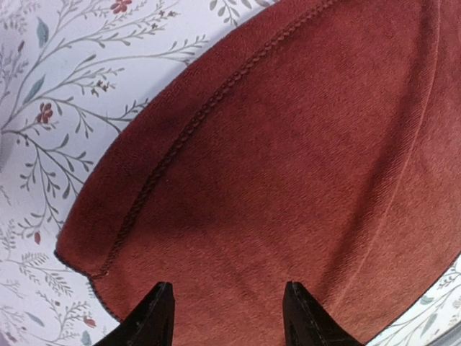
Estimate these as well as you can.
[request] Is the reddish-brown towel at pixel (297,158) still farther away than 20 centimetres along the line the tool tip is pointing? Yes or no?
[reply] No
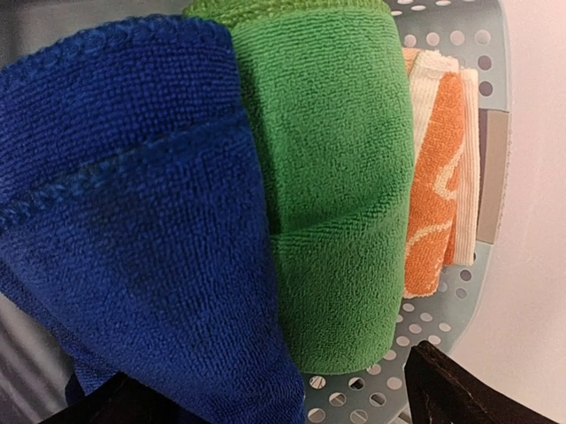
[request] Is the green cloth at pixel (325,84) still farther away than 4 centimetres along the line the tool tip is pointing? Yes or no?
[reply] No
